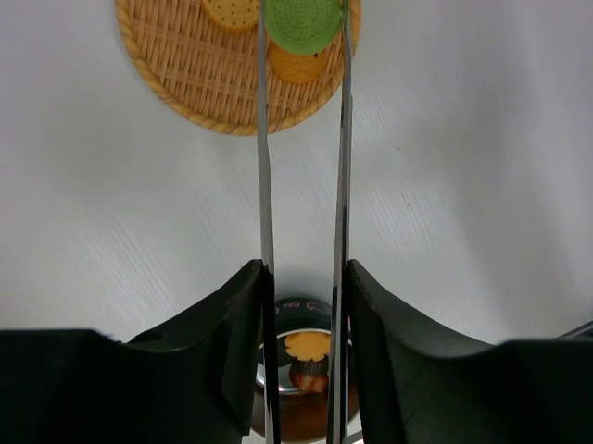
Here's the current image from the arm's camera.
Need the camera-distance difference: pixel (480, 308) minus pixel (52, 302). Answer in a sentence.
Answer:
The additional distance from the camera to pixel (480, 308), beyond pixel (52, 302), is 2.6in.
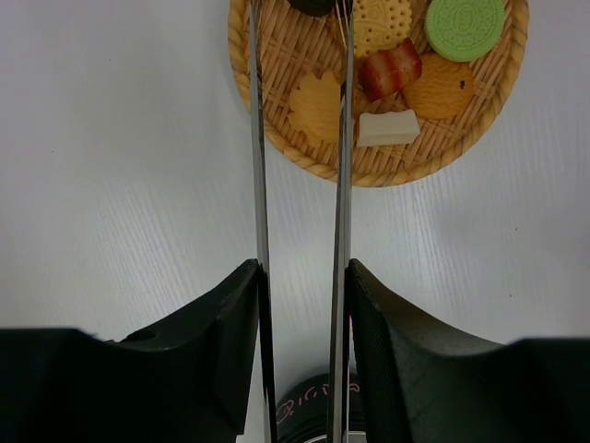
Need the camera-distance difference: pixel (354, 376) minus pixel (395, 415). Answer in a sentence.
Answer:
The additional distance from the camera to pixel (354, 376), beyond pixel (395, 415), is 8.3in.
